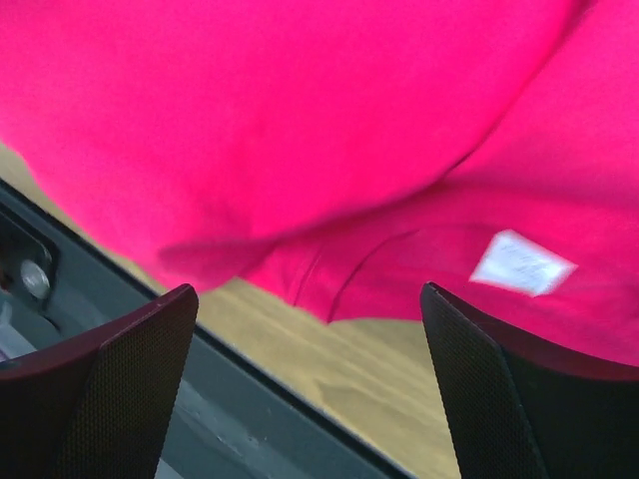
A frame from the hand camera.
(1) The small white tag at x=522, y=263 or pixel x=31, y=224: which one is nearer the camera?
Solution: the small white tag at x=522, y=263
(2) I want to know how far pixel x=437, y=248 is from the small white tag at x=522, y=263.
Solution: 3.6 centimetres
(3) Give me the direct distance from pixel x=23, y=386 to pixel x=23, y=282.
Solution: 33.2 centimetres
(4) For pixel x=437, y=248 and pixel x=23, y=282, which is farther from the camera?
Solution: pixel x=23, y=282
